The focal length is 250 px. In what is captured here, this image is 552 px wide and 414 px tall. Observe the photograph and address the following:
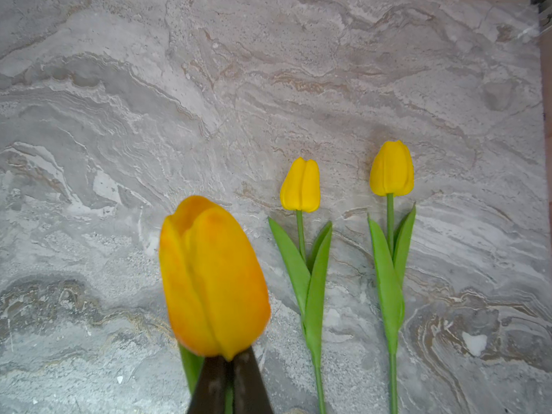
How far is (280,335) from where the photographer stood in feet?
0.772

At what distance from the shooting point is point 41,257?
205 millimetres

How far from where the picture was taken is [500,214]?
27.8 cm

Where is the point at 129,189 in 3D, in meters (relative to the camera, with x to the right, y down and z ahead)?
(-0.142, -0.016, 0.224)

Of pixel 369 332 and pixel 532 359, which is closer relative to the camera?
pixel 369 332

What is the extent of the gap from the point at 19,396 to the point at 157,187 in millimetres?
211

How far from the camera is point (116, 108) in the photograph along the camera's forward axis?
22.9 cm

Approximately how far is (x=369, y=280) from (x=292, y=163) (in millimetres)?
122

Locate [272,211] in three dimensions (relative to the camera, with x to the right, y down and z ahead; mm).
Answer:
(-6, 4, 245)

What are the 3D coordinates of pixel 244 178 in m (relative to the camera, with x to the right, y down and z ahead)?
(-0.033, -0.026, 0.243)

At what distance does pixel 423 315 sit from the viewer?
10.14 inches

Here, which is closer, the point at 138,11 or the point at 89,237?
the point at 89,237

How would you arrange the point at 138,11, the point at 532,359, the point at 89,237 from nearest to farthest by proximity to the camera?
the point at 89,237 → the point at 138,11 → the point at 532,359

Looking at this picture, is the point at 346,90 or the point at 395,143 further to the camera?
the point at 346,90

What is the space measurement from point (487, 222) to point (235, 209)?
235 mm

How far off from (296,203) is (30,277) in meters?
0.253

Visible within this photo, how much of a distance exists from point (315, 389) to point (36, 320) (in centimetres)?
25.9

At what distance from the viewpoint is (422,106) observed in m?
0.278

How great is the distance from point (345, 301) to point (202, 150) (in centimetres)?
18.7

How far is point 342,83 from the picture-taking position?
10.54 inches

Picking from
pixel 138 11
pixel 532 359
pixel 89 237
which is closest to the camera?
pixel 89 237

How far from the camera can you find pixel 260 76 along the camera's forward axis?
255 mm

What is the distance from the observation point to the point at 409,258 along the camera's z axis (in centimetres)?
26.1
